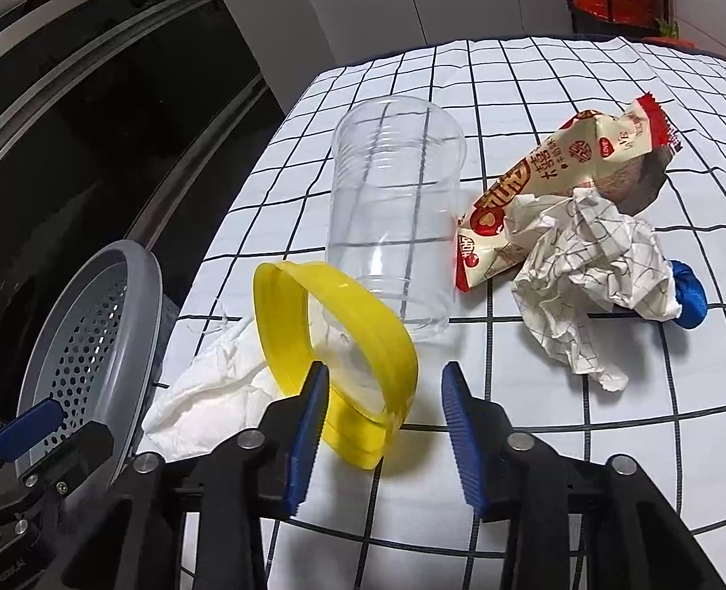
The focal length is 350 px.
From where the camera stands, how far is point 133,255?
0.744 feet

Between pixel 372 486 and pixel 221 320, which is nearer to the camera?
pixel 372 486

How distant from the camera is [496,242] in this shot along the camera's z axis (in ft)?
0.451

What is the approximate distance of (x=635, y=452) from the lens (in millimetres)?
89

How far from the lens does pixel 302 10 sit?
0.892 meters

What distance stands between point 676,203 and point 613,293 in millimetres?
116

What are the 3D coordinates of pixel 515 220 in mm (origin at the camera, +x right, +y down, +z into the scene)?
(54, -27, 115)

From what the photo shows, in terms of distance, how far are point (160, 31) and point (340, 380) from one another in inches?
27.91

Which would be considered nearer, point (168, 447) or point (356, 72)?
point (168, 447)

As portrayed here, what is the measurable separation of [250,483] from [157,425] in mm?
115

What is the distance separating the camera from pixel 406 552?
101 millimetres

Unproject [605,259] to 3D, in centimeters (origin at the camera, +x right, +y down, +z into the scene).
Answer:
(7.1, -1.0, 8.6)

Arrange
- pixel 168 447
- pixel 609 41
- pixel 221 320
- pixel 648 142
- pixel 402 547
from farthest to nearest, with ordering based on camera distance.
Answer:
1. pixel 609 41
2. pixel 221 320
3. pixel 168 447
4. pixel 402 547
5. pixel 648 142

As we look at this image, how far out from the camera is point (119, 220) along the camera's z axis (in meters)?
0.437

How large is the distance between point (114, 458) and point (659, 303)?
25.6cm

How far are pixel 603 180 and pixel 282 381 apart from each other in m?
0.150

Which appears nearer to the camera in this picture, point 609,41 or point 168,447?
point 168,447

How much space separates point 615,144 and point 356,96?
0.912 ft

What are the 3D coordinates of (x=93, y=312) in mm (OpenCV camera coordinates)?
(-307, 21, 316)

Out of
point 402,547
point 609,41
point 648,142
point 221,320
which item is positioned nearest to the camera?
point 648,142

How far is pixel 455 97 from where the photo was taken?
0.824ft

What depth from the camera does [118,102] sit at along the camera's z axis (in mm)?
400

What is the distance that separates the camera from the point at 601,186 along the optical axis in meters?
0.103
